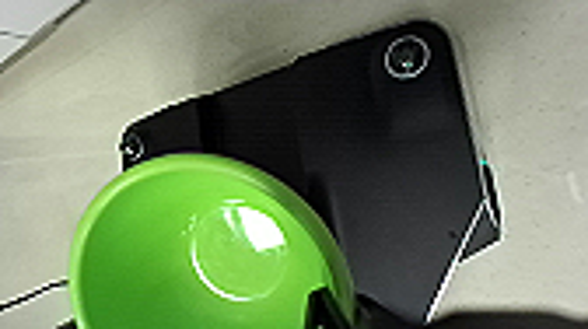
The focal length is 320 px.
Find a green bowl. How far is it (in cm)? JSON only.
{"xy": [204, 250], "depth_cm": 17.5}
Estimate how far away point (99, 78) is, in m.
1.09
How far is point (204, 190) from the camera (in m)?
0.17
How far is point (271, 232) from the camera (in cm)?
16.8
